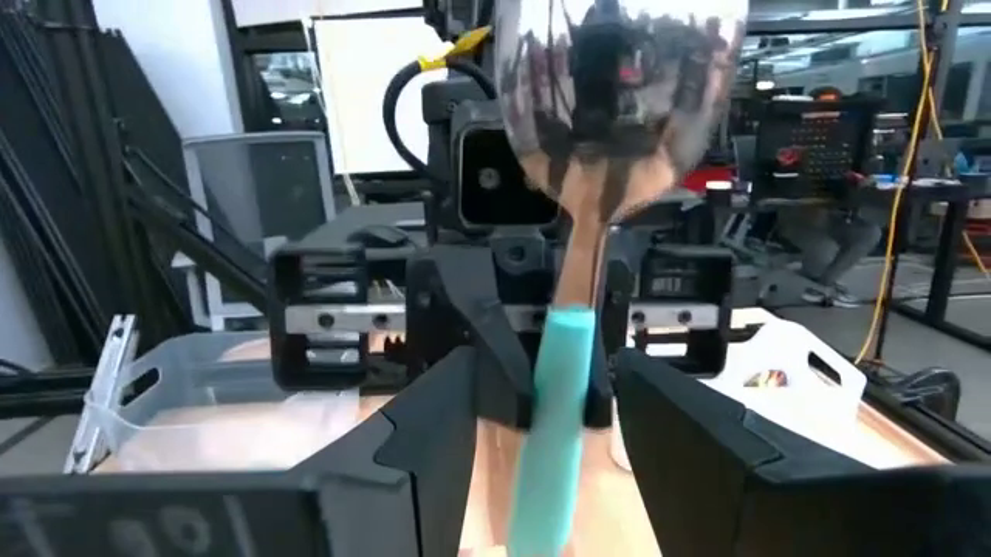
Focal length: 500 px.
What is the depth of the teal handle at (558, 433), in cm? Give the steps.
Real size ~ 1.3 cm
Edges: (530, 430), (581, 436)
Size in the image = sqrt((581 - 530)**2 + (436 - 430)**2) = 51 px
Depth = focal length * real size / size in the image = 500 * 1.3 / 51 = 12.7 cm
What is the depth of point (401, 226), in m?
1.037
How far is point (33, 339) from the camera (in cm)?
225.8
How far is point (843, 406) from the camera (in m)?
0.369
